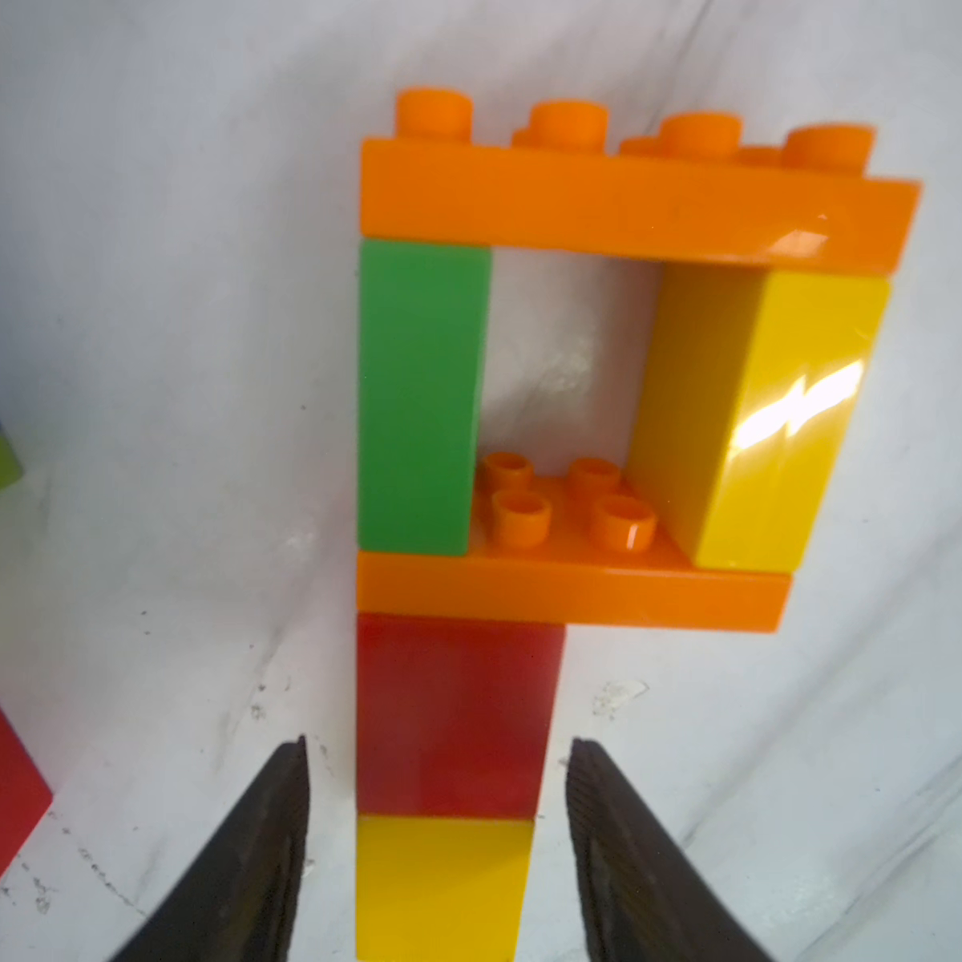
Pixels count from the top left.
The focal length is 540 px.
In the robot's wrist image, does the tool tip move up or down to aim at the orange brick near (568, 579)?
up

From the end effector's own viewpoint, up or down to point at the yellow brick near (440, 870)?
down

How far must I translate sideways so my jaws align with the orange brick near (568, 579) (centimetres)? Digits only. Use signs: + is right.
1.9

